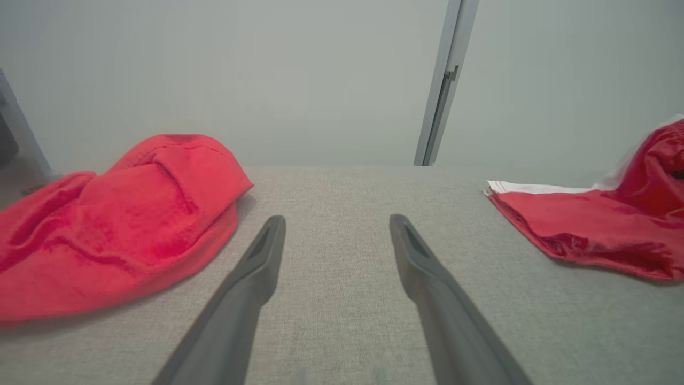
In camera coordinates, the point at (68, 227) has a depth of 186 millimetres.
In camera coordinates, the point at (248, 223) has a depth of 265 millimetres.
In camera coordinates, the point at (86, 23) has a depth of 471 millimetres.
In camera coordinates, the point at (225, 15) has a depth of 504 millimetres.
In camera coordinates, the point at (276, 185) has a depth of 339 millimetres.
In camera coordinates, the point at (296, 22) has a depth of 527 millimetres.
